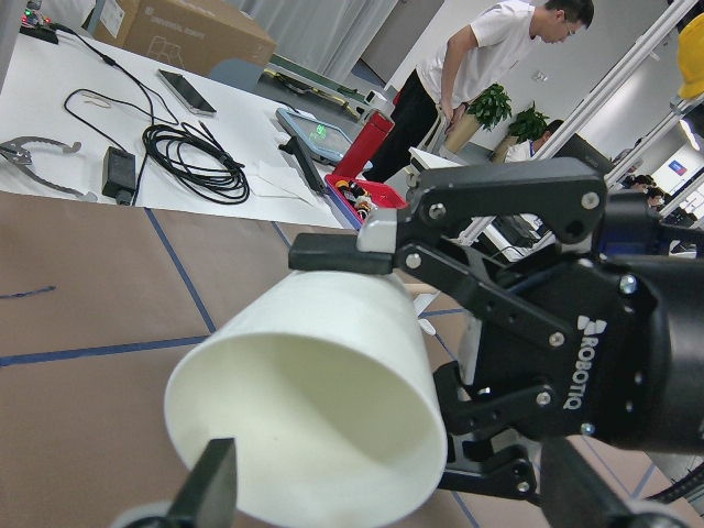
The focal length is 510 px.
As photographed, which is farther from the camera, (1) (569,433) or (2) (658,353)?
(1) (569,433)

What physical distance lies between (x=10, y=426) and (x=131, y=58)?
1043mm

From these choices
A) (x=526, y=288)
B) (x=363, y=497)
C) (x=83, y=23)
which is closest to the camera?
(x=363, y=497)

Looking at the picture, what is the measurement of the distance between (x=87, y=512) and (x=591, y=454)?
90.5 centimetres

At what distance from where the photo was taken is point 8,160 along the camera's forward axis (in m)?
0.72

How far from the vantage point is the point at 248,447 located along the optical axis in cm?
18.9

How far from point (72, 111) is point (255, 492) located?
95.1cm

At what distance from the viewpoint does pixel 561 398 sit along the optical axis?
0.704ft

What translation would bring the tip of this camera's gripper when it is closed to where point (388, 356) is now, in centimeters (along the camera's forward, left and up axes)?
(-1.1, 0.2, 3.1)

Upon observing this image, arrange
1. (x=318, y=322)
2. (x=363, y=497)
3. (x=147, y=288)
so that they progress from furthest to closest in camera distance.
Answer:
(x=147, y=288) → (x=363, y=497) → (x=318, y=322)

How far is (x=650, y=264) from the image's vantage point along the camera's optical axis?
0.641ft

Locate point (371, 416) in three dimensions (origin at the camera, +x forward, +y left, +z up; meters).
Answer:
(0.198, -0.006, -0.058)

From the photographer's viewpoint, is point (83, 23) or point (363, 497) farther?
point (83, 23)

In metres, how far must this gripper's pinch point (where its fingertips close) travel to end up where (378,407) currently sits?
0.04

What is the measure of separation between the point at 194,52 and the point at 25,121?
224.4 cm

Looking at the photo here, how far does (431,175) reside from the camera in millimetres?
214

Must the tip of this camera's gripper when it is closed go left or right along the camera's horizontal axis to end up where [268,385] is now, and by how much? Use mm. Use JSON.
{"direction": "left", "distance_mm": 46}

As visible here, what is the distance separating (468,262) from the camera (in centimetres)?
20.8

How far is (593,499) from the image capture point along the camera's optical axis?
0.12 m

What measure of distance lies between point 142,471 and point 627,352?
0.42 metres

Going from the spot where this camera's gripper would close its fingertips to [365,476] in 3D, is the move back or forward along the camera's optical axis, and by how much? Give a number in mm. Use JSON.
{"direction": "forward", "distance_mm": 30}

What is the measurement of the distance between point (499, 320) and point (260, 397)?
0.10m

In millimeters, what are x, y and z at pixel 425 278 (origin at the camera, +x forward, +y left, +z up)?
(205, -28, -5)

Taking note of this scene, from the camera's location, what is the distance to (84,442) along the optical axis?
1.466 ft

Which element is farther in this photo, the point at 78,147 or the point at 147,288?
the point at 78,147

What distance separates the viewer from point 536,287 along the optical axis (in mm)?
205

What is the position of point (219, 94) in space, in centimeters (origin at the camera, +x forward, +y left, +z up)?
(138.1, 36.6, 46.6)
